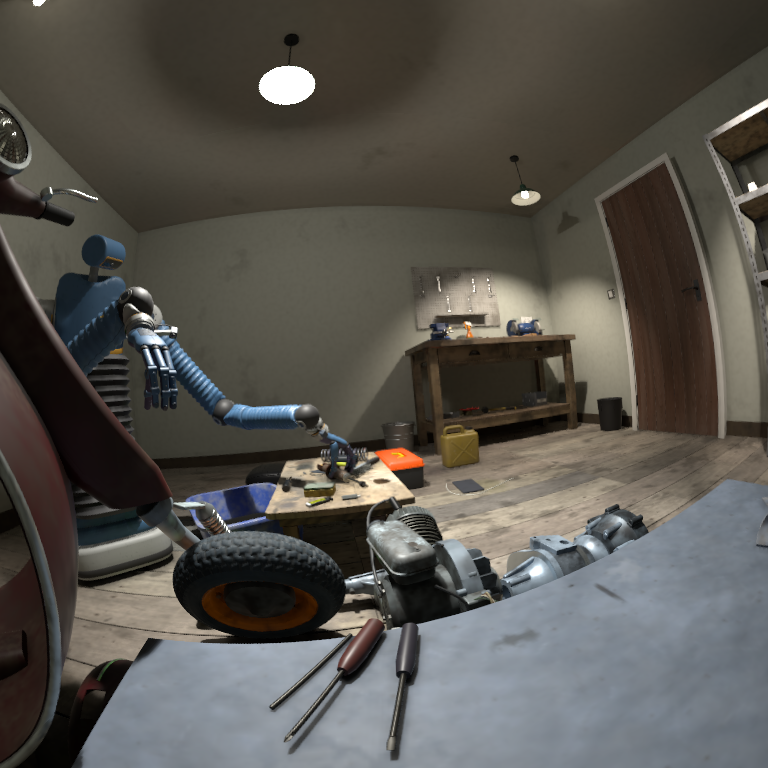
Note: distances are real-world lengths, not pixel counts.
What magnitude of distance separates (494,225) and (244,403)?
3182 millimetres

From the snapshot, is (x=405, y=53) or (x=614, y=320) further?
(x=614, y=320)

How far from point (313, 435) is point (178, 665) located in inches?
35.84

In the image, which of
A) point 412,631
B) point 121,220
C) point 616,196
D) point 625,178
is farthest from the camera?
point 121,220

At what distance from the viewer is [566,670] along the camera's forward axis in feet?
0.778

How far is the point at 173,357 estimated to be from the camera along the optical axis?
1199mm

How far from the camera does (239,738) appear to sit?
17.8 cm

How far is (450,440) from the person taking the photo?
215.1 cm

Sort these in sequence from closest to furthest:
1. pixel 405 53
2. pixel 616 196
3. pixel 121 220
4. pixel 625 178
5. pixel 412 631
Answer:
pixel 412 631 → pixel 405 53 → pixel 625 178 → pixel 616 196 → pixel 121 220

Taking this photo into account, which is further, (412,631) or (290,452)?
(290,452)

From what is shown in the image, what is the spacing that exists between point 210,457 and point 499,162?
144.22 inches

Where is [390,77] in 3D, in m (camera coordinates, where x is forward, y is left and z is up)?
(1.489, -0.039, 1.835)

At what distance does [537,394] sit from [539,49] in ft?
9.638

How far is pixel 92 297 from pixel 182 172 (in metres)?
1.847

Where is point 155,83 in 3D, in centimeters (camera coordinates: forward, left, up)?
(110.5, 129.9, 170.8)

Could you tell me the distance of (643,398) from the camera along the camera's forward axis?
7.314ft

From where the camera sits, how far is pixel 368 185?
109.24 inches

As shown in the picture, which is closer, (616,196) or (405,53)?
(405,53)

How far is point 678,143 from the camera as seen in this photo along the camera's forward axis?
4.649ft

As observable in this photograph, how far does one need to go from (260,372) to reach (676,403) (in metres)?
3.425

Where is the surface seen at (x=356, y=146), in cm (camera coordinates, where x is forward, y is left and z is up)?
(218.3, 20.9, 180.3)

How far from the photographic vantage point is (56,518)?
0.204 meters

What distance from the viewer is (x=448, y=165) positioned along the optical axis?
8.245ft
